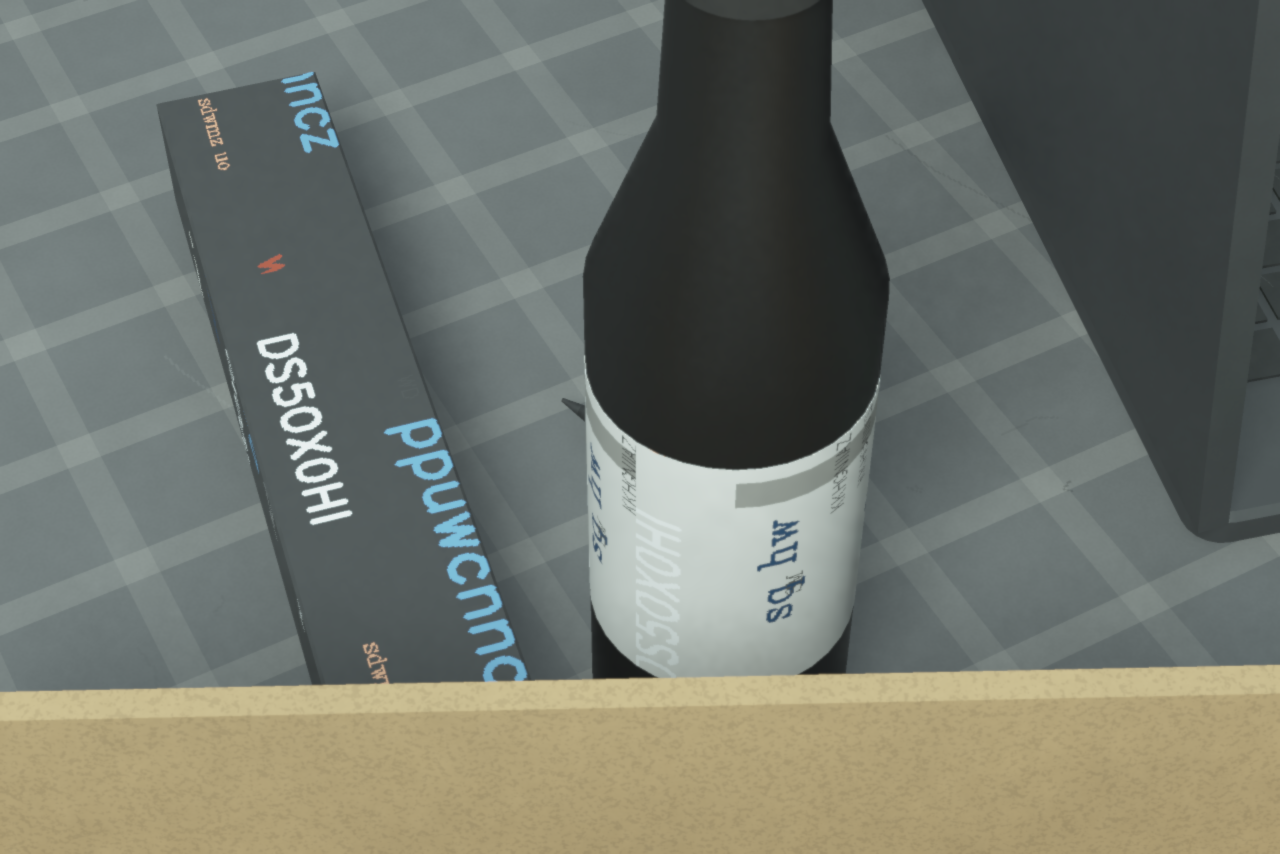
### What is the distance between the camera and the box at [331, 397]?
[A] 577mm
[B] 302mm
[A]

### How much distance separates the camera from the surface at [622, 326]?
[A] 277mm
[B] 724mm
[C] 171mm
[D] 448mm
[D]

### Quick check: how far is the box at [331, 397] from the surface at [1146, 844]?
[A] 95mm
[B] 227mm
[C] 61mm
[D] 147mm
[B]

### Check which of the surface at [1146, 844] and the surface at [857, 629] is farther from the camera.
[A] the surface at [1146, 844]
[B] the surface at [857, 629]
[B]

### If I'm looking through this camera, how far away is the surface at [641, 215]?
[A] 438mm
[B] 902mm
[A]

